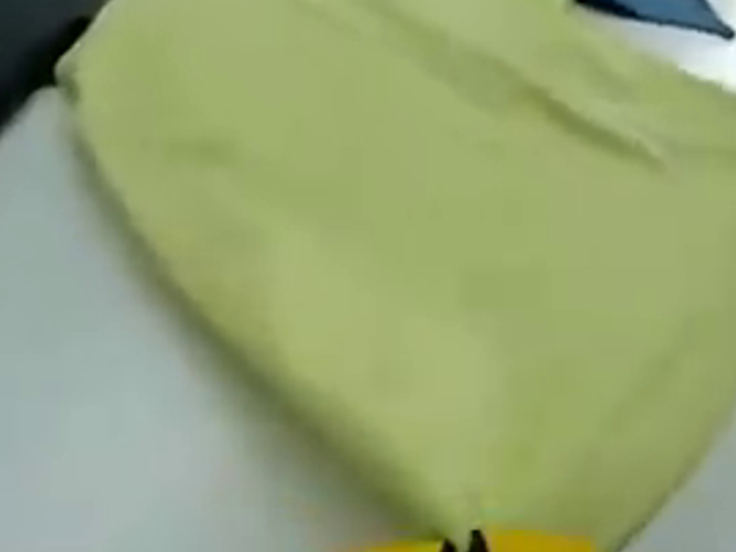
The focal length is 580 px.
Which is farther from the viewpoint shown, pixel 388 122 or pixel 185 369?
pixel 388 122

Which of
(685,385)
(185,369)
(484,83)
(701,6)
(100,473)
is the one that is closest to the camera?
(100,473)

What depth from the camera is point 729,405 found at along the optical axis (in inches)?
7.90

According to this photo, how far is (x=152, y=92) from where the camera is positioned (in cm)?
20.4

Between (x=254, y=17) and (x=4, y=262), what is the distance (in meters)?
0.159

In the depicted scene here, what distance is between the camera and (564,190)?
24.1 centimetres

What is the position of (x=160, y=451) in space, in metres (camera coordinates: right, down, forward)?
(-0.057, 0.046, 0.145)

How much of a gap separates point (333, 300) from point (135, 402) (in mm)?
66

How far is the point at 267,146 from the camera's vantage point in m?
0.207

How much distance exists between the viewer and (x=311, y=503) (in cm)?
14.7

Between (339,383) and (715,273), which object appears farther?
(715,273)

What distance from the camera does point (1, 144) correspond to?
18.1 centimetres

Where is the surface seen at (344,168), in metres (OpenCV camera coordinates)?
(-0.009, -0.039, 0.213)

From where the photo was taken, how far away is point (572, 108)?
10.72 inches

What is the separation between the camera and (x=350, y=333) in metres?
0.171

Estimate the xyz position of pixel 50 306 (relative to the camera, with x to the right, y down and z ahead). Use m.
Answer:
(-0.096, 0.009, 0.157)

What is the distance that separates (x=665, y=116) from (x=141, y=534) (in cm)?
32.5

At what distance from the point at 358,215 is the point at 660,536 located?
15.3 centimetres

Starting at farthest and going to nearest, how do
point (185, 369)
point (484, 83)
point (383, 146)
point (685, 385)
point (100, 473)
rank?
point (484, 83), point (383, 146), point (685, 385), point (185, 369), point (100, 473)

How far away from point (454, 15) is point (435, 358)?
215 millimetres

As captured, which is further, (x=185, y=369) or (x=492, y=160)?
(x=492, y=160)

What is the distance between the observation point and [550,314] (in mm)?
186

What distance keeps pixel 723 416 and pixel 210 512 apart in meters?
0.191
